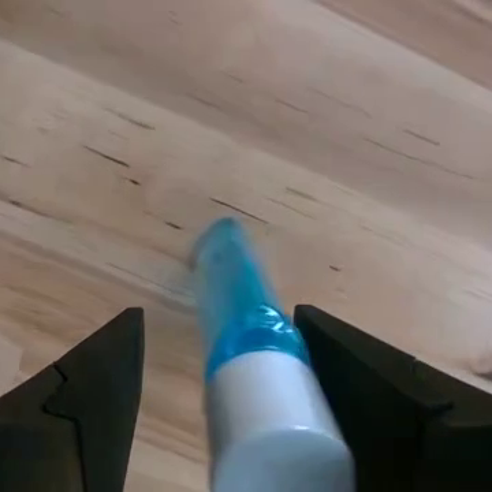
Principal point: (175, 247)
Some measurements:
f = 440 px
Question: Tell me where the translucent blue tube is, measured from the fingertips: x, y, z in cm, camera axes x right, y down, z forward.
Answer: [0.2, -0.3, -2.2]

